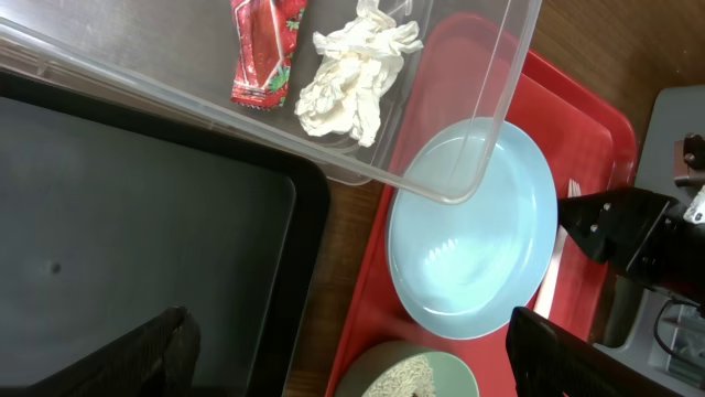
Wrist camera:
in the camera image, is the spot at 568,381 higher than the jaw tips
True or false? False.
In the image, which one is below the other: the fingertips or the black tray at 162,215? In the image, the fingertips are below the black tray at 162,215.
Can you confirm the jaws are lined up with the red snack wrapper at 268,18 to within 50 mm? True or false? False
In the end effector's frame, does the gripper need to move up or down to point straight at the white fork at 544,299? It's down in the gripper's frame.
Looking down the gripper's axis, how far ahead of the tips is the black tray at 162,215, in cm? 11.4 cm ahead.
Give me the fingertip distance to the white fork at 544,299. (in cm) About 33.9 cm.
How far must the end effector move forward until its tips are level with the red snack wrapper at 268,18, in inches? Close to 6.4 in.
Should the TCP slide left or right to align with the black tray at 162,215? Left, that's it.
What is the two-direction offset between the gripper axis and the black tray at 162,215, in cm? It's 11.2 cm left and 2.9 cm down.
